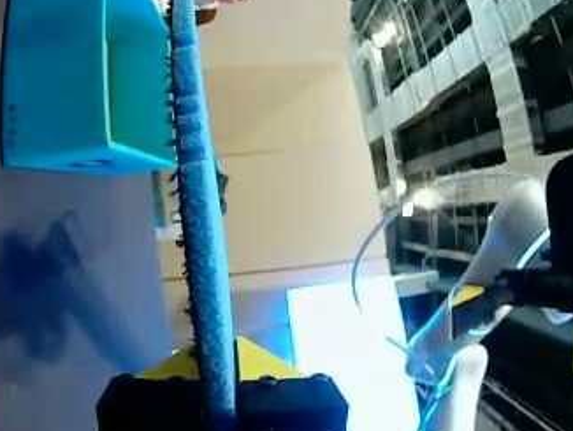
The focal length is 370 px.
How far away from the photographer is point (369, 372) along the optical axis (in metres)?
1.87

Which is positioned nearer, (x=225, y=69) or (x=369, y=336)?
(x=369, y=336)

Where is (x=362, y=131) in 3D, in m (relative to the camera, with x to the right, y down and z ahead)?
(0.560, -0.594, 2.589)

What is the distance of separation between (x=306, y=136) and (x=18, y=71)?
2325 mm

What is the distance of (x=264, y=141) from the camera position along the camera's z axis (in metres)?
2.54

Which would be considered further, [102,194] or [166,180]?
[166,180]

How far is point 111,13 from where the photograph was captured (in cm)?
54.5

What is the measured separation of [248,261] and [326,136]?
101.4 centimetres

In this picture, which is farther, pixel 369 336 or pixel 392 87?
pixel 392 87

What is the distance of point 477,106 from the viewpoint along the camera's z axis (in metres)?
4.97

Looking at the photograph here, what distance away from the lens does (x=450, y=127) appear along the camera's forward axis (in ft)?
18.61

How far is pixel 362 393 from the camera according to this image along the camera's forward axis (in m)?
1.81

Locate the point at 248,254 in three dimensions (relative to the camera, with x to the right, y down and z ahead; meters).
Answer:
(-0.244, 0.253, 2.412)

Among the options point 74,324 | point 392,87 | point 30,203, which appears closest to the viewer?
point 30,203

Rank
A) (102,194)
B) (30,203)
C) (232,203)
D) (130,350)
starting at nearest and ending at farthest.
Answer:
1. (30,203)
2. (102,194)
3. (130,350)
4. (232,203)

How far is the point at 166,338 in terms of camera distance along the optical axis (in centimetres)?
98.0

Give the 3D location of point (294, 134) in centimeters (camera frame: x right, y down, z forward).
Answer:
(6.2, -56.2, 256.3)

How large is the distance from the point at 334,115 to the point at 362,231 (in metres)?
0.85

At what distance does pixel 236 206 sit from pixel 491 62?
407.6 cm

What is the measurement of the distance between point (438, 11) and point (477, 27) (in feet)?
3.67

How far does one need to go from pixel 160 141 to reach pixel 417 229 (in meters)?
6.62

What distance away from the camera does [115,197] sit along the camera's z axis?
690 millimetres

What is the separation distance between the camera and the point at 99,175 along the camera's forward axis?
61.3 cm
